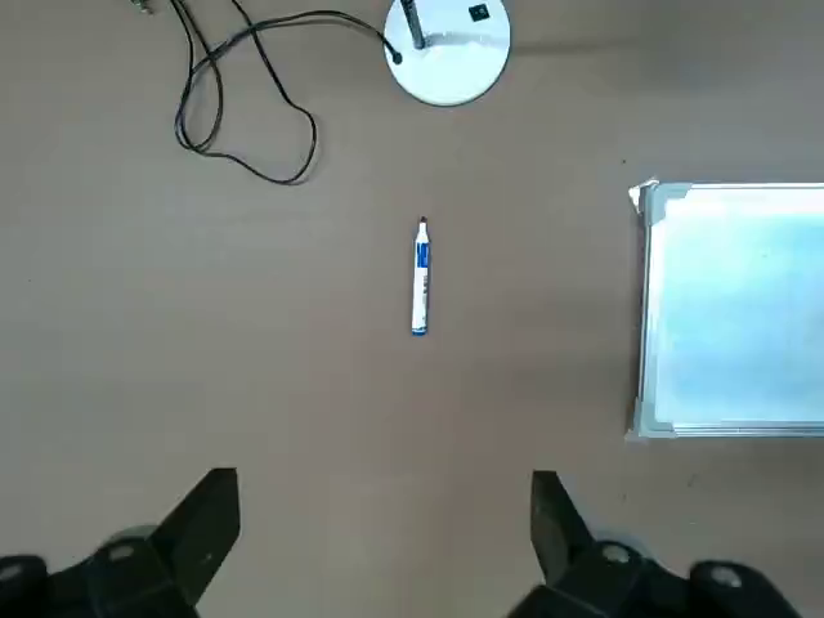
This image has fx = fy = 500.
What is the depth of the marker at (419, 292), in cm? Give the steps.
Actual size ≈ 13.8 cm
Endpoints: (418, 335), (423, 217)
Apparent size = √((423 − 418)² + (335 − 217)²) = 118 px
Distance from the camera = focal length × actual size / apparent size = 500 × 13.8 / 118 = 58.5 cm
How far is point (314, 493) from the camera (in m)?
0.623
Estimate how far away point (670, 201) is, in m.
0.561
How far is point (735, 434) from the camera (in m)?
0.590
